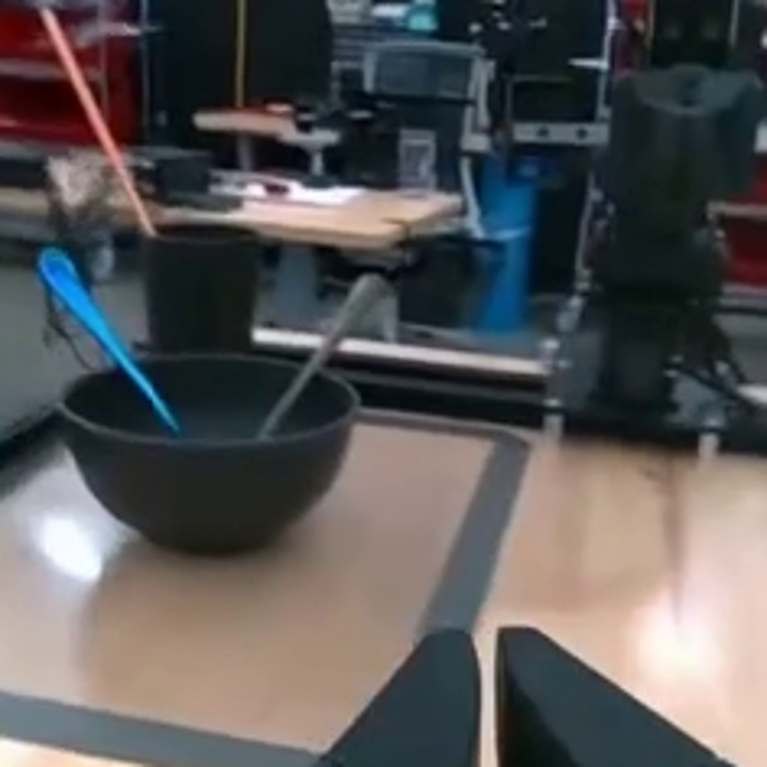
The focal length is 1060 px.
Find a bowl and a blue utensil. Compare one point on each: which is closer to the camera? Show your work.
Bowl: at (209, 489), depth ≈ 48.5 cm
Blue utensil: at (115, 349), depth ≈ 57.2 cm
Depths: 48.5 < 57.2
Closer to the camera: bowl
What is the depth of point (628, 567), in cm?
55.9
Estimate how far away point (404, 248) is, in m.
2.609
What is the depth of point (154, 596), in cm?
49.5
